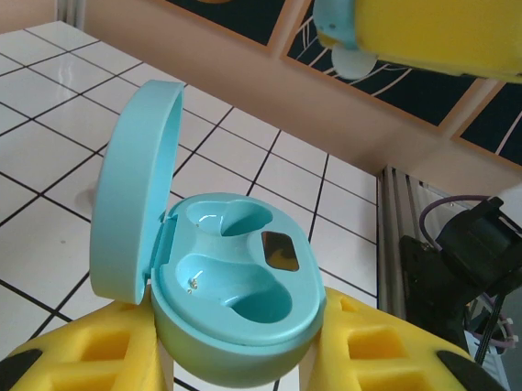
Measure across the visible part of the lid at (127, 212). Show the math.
Real span ≈ 4.8 cm
Endpoints: (109, 297), (156, 80)
Span in the image = √((156 − 109)² + (297 − 80)²) = 222 px
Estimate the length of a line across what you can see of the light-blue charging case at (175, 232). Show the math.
Real span ≈ 5.7 cm
Endpoints: (107, 150), (288, 370)
Span in the image = √((288 − 107)² + (370 − 150)²) = 285 px
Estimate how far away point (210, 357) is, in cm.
7.0
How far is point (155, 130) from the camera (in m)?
0.072
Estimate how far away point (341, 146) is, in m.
0.738
